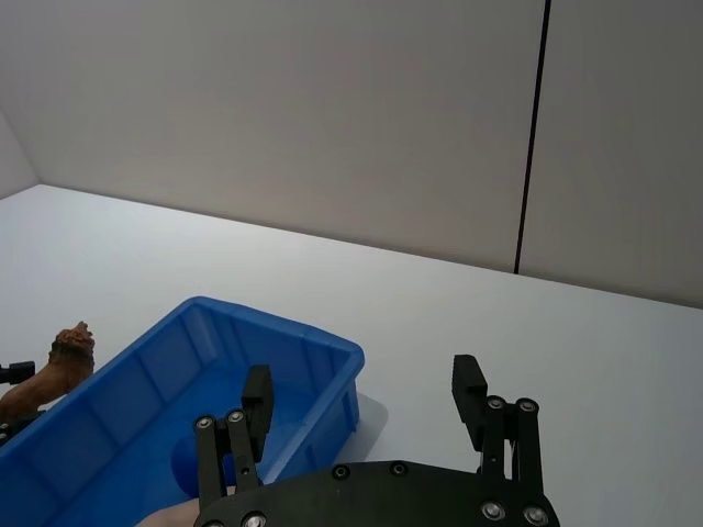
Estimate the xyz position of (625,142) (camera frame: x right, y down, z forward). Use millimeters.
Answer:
(233, -103, 361)

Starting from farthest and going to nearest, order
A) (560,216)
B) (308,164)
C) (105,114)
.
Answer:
(105,114) > (308,164) > (560,216)

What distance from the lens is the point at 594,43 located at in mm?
336

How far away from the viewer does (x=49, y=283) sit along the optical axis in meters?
0.573

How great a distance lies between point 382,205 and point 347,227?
66 millimetres

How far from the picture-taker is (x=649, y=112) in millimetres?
341

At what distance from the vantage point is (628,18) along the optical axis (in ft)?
1.042

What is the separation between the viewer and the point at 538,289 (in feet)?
1.467

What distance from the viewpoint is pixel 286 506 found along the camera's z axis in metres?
0.107

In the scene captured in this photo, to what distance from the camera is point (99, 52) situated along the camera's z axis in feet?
1.991

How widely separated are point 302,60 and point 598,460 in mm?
454

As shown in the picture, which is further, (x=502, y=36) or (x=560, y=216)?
(x=560, y=216)

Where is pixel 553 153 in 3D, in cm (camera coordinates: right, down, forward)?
(18.7, -10.2, 39.5)

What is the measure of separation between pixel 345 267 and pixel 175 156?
1.089 ft

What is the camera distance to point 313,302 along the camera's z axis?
475mm

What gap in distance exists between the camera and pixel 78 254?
0.626 m

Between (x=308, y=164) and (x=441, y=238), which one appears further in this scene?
(x=308, y=164)

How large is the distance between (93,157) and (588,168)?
2.526 feet

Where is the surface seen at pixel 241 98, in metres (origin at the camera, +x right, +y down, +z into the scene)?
(-0.134, -0.206, 0.534)

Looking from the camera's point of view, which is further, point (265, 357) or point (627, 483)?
point (265, 357)

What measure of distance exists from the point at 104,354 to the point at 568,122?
50.3 centimetres

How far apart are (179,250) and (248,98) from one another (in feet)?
0.747

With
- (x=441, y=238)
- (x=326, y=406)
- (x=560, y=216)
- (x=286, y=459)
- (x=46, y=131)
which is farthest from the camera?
(x=46, y=131)
